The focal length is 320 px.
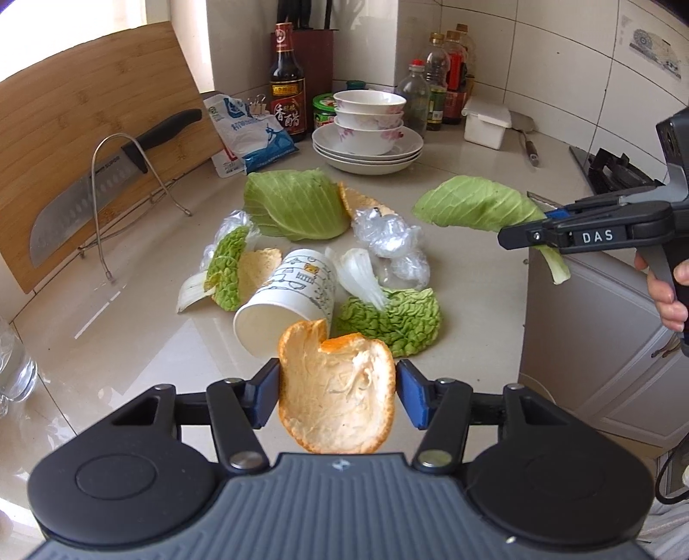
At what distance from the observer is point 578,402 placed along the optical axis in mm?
790

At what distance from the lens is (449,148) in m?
0.584

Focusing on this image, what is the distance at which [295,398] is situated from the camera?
5.18 inches

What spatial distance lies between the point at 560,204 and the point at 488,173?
0.481 feet

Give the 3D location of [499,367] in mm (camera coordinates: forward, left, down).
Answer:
(248, -137, 67)

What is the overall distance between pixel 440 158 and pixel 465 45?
0.494 m

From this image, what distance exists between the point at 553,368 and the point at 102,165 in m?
1.083

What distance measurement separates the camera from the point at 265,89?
22.75 inches

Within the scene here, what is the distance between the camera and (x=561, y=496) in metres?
0.041

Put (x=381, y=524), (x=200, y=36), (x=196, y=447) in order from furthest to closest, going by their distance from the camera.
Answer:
(x=200, y=36) → (x=196, y=447) → (x=381, y=524)

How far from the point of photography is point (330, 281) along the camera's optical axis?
0.257 m

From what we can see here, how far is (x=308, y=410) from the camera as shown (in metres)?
0.129

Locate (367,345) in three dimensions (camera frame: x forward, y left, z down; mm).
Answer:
(140, -12, 24)

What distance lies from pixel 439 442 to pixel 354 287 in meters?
0.233

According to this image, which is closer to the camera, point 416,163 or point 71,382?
point 71,382

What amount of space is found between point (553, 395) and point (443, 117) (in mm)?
890

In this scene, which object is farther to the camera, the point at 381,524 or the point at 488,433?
the point at 488,433

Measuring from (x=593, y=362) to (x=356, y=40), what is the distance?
0.990 metres

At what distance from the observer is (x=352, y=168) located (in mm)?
446

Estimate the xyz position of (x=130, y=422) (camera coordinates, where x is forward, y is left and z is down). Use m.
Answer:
(0.069, 0.058, 0.037)

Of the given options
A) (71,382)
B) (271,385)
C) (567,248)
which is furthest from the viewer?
(71,382)

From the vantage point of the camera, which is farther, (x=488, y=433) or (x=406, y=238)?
(x=406, y=238)

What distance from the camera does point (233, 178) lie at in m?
0.474
